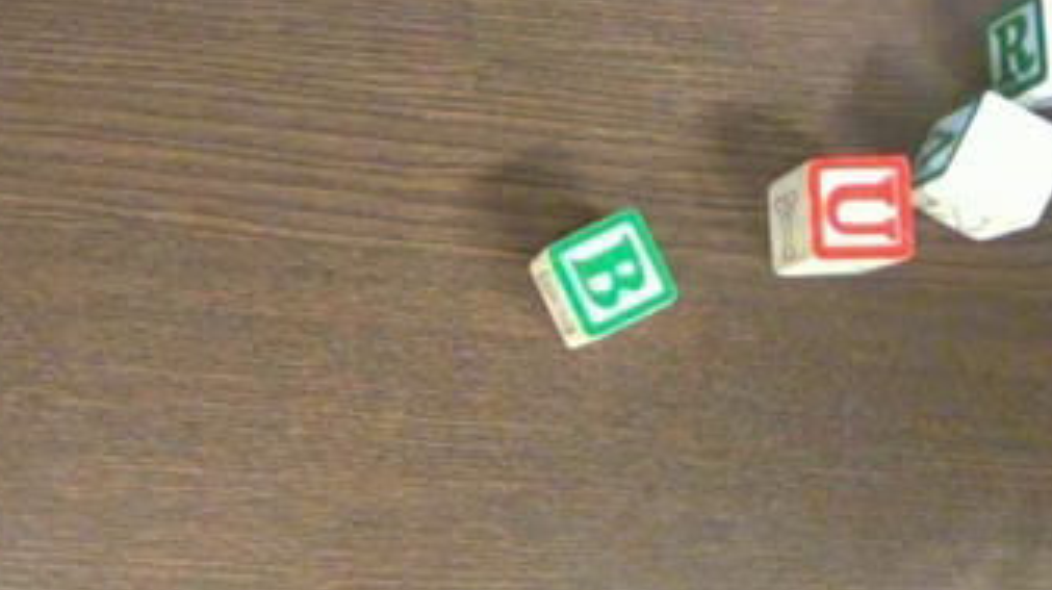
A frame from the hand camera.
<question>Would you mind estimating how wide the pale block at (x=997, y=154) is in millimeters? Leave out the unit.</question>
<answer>39</answer>
